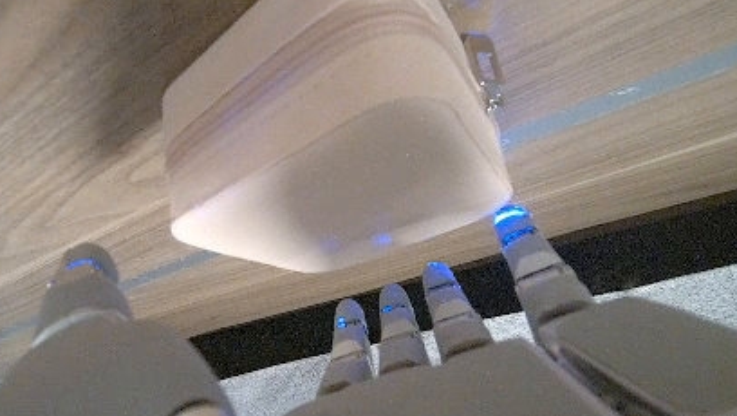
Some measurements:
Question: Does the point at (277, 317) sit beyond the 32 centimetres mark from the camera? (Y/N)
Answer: Y

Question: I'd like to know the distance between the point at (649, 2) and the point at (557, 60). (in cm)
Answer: 2.8 centimetres

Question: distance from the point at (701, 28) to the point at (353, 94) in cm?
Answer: 15.5 centimetres

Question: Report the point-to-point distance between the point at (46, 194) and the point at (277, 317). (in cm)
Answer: 38.3 centimetres

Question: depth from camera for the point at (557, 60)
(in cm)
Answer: 18.0 centimetres

